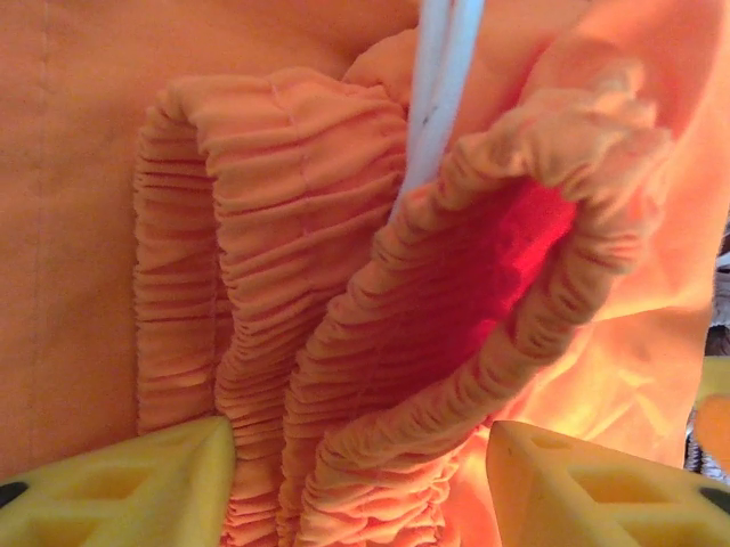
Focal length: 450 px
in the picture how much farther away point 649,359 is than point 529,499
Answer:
8.4 cm
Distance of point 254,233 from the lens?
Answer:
7.6 cm
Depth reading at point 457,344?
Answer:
8.9 cm
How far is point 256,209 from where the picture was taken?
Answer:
7.5 cm
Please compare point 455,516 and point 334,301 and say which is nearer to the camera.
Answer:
point 334,301
